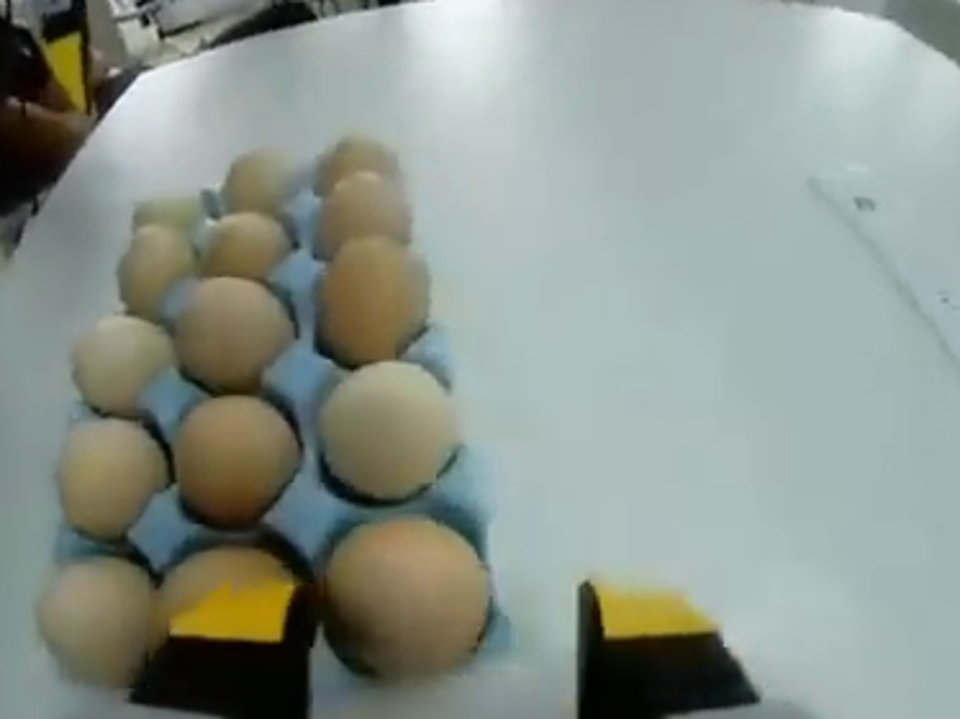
To wedge a folded napkin into the gap between the tan egg near [234, 440] and the pale egg near [388, 422], which side of the tan egg near [234, 440] should it go against, from the camera's view: left or right?
right
Does the pale egg near [388, 422] sit sideways between the tan egg near [234, 440] and the image's right edge?
yes
